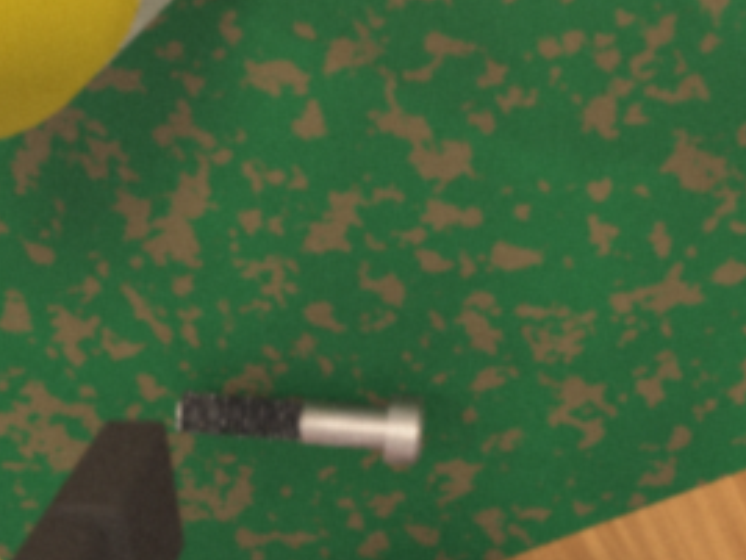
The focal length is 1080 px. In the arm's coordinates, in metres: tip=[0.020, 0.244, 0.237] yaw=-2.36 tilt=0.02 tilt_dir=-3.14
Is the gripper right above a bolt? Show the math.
Bolt: at (309, 422)
Going straight down, the gripper lands at: (506, 89)
Error right in the image: about -0.050 m
Error up in the image: about -0.089 m
Image right, in the arm's axes = (cos(yaw), sin(yaw)) = (cos(-2.36), sin(-2.36)) = (-0.710, -0.704)
Image up, in the arm's axes = (-sin(yaw), cos(yaw)) = (0.704, -0.710)
Move = error right * image right + error up * image up = -0.050 * (-0.710, -0.704) + (-0.089) * (0.704, -0.710) = (-0.027, 0.098) m
Goal = tip + move = (0.020, 0.244) + (-0.027, 0.098) = (-0.007, 0.342) m
Distance to move = sqrt((-0.027)^2 + 0.098^2) = 0.102 m
Lined up (within 0.02 m)? 0.102 >= 0.02, so no
